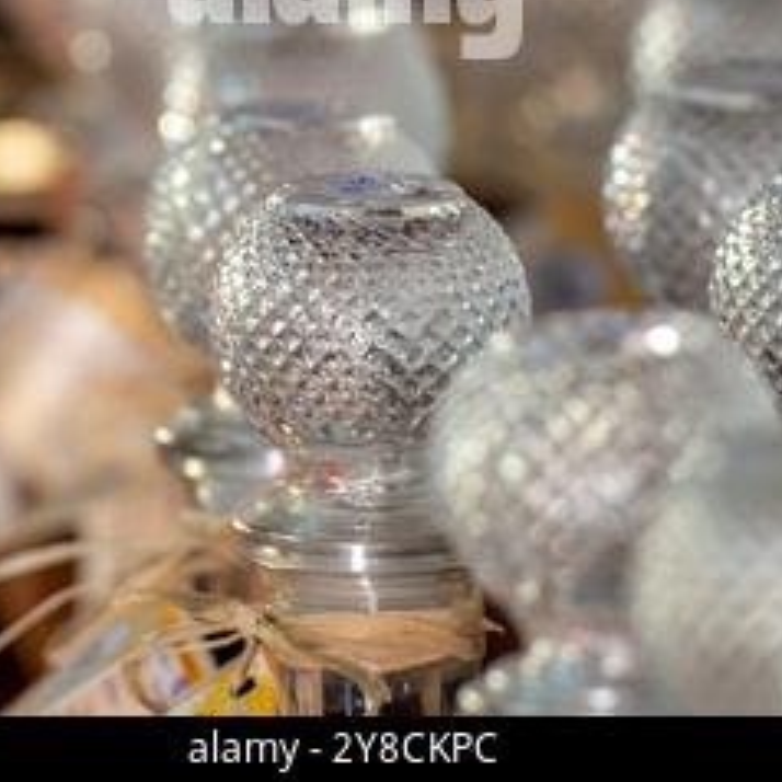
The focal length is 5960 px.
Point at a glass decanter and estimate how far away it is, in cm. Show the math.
Position in the image: (359, 425)
Edge pixels: (359, 175), (359, 714)
Span in the image = 714 − 175 = 539 px
Actual span ≈ 6.6 cm
Distance = focal length × actual span / span in the image = 5960 × 6.6 / 539 = 73.0 cm
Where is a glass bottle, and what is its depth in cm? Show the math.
Position in the image: (576, 487)
Edge pixels: (517, 714), (625, 313)
Span in the image = √((625 − 517)² + (714 − 313)²) = 415 px
Actual span ≈ 4.7 cm
Distance = focal length × actual span / span in the image = 5960 × 4.7 / 415 = 67.5 cm
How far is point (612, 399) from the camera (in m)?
0.669
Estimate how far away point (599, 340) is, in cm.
67.5
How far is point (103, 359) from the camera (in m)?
0.972
